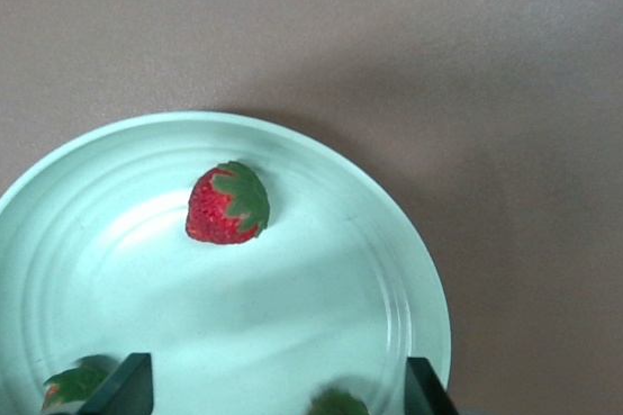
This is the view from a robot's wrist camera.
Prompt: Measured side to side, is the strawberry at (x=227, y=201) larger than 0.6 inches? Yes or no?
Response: Yes

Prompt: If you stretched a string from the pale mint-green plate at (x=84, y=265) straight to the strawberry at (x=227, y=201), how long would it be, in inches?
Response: The distance is about 3.2 inches.

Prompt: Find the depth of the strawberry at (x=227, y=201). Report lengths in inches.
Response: The depth is 6.1 inches.

